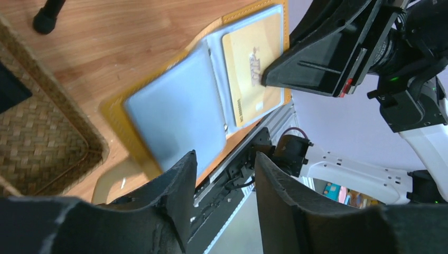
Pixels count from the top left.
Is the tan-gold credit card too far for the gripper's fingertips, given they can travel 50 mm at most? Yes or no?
yes
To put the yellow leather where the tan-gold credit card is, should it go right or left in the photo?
right
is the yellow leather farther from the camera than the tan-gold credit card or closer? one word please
closer
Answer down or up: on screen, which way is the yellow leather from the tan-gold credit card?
down
